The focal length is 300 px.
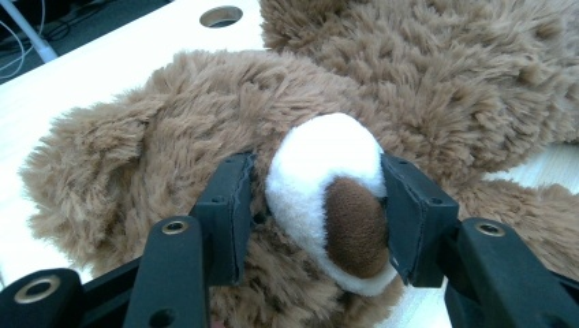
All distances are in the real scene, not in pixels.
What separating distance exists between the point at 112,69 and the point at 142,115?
0.252m

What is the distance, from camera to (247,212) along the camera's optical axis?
0.087 metres

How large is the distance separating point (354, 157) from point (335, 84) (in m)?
0.031

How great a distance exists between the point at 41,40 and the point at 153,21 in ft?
5.497

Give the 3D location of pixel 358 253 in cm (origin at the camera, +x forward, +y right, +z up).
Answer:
(8.3, 1.9, -2.5)

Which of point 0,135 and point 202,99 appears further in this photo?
point 0,135

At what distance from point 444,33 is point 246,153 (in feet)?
0.320

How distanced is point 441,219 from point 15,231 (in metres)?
0.246

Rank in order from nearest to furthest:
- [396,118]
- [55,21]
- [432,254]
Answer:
[432,254] → [396,118] → [55,21]

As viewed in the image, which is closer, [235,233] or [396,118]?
[235,233]

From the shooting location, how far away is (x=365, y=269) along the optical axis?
0.083m

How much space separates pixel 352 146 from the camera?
8.9 cm

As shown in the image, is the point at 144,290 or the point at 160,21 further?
the point at 160,21

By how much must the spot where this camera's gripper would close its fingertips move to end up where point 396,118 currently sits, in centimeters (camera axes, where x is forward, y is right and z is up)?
(0.1, 3.2, 2.5)

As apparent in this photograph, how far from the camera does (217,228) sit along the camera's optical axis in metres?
0.069

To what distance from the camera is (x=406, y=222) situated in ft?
0.251

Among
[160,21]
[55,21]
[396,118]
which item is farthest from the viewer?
[55,21]

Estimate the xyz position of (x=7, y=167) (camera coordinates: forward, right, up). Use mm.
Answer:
(224, -215, -2)

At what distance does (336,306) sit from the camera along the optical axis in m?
0.090

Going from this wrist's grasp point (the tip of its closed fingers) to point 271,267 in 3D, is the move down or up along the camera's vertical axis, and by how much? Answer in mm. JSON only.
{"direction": "down", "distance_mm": 23}

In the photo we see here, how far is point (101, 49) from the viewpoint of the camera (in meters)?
0.317

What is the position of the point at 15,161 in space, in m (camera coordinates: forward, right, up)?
(0.227, -0.211, 0.002)

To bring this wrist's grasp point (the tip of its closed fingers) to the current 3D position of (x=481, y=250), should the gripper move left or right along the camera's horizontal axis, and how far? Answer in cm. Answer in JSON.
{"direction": "right", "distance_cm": 2.8}

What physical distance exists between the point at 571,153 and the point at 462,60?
13.9 centimetres

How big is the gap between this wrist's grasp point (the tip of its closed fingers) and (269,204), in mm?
27

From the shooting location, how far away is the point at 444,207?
0.068m

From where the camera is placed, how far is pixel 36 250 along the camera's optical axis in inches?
7.08
